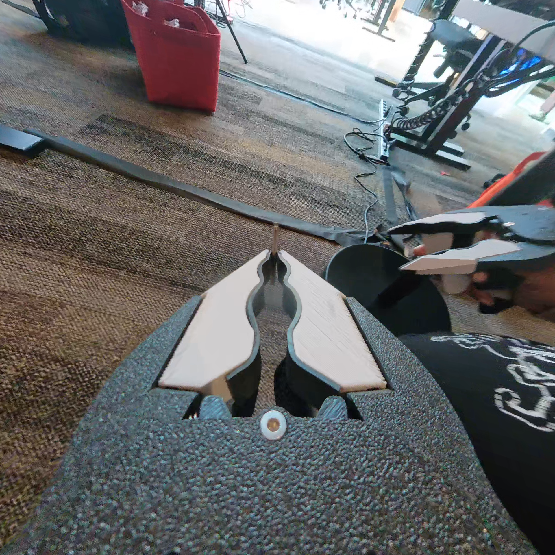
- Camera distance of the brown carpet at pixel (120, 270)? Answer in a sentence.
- The camera is 22.7 inches from the brown carpet at pixel (120, 270).
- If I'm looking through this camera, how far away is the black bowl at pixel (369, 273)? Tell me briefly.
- Roughly 26.8 inches.
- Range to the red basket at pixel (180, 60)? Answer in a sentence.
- The depth is 36.2 inches.
